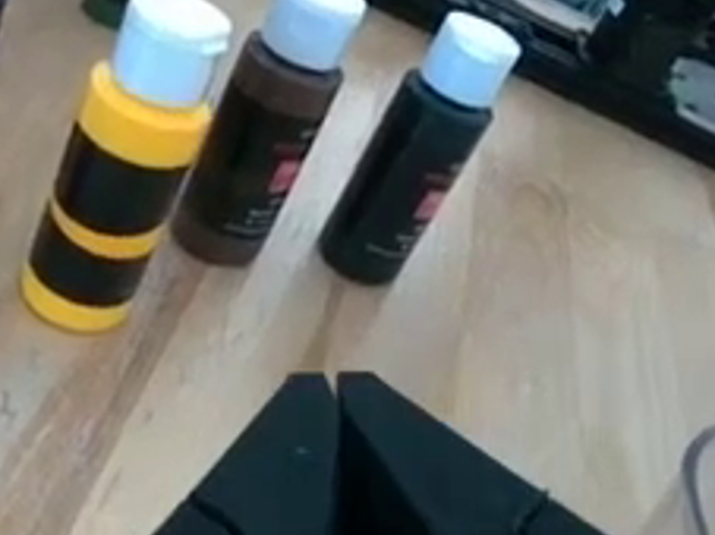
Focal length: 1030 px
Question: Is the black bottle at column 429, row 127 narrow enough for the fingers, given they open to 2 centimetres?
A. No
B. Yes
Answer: A.

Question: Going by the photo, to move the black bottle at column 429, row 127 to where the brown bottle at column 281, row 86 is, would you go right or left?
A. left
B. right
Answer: A.

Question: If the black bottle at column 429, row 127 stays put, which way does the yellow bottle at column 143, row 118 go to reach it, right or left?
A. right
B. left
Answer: A.

